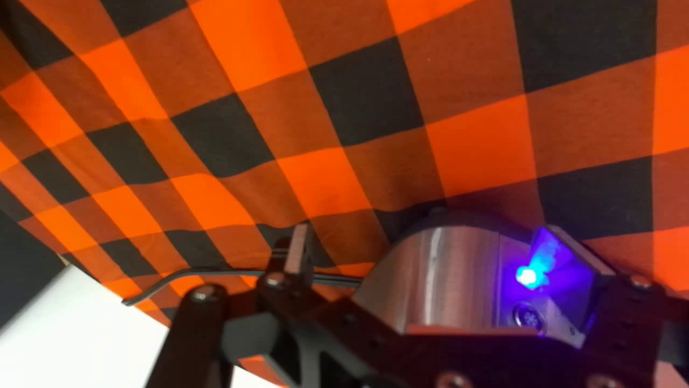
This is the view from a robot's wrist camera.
The distance between the lens and the toaster seen at (457, 274) is 14.6 cm.
The surface at (652, 31) lies at roughly 12.3 cm from the camera.
The depth of the surface at (343, 87) is 16.5 cm.
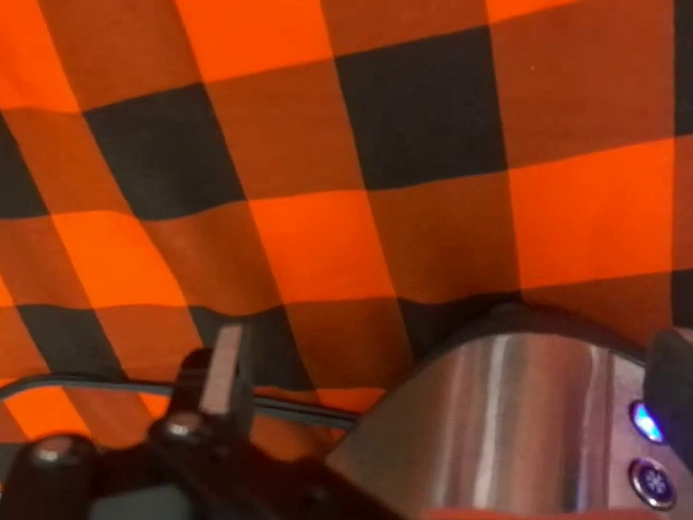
The distance between the lens and the blue-lit button seen at (646, 421) is 17.2 cm.
The surface at (457, 362) lies at roughly 19.1 cm from the camera.
The depth of the surface at (677, 511) is 15.3 cm.
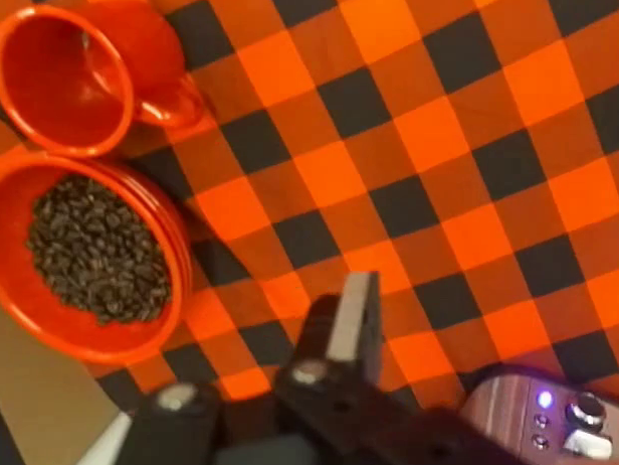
The distance between the lens and the knob seen at (587, 409) is 46.8 cm.
The lit button seen at (543, 400) lies at roughly 48.7 cm from the camera.
The depth of the surface at (465, 448) is 9.1 cm.
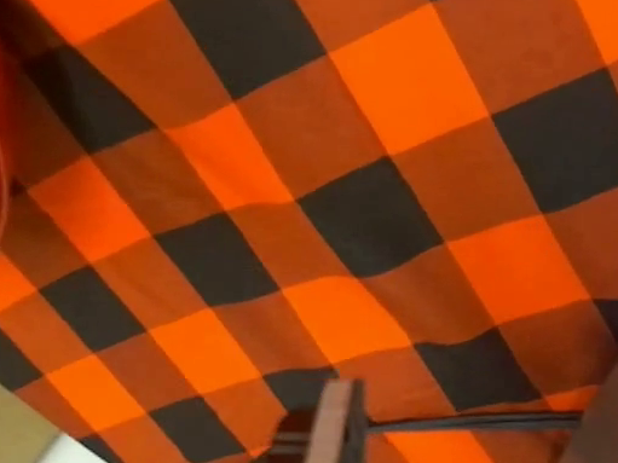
The distance between the lens and the surface at (273, 209) is 33.4 cm.
The surface at (605, 453) lies at roughly 25.4 cm from the camera.
The depth of the surface at (386, 435) is 38.3 cm.
